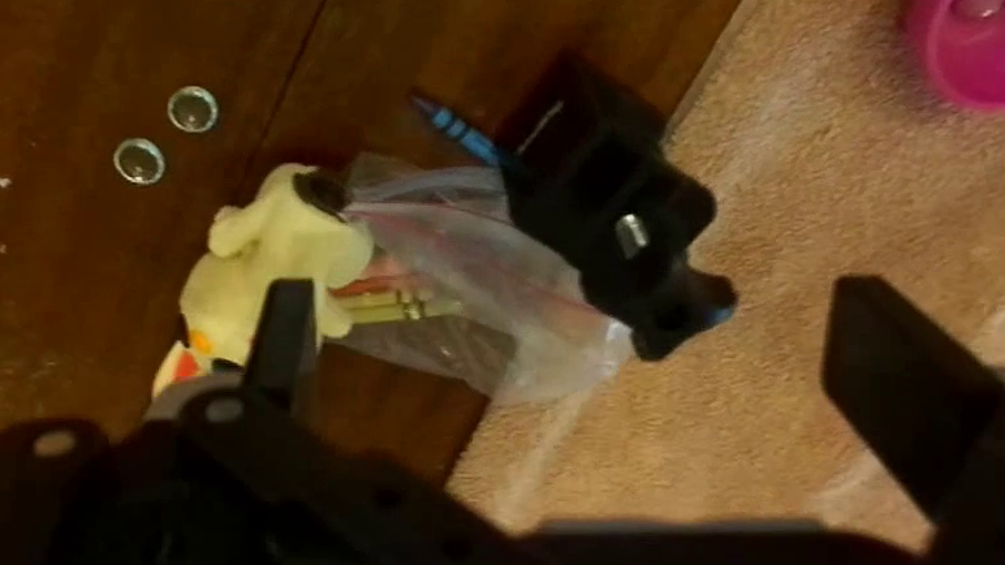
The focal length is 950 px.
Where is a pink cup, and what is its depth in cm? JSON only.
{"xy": [1003, 37], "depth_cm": 34.1}
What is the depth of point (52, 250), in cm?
40.4
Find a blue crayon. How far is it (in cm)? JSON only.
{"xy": [456, 129], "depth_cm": 37.0}
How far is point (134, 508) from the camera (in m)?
0.11
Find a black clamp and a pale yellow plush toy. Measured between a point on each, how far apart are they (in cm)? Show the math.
Black clamp: pixel (599, 218), depth ≈ 31.4 cm
Pale yellow plush toy: pixel (267, 257), depth ≈ 35.6 cm
Gap across the image ≈ 11.6 cm
Depth gap = 35.6 - 31.4 = 4.2 cm
Distance = sqrt(gap across the image^2 + depth gap^2) = sqrt(11.6^2 + 4.2^2) = 12.3 cm
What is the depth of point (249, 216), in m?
0.36
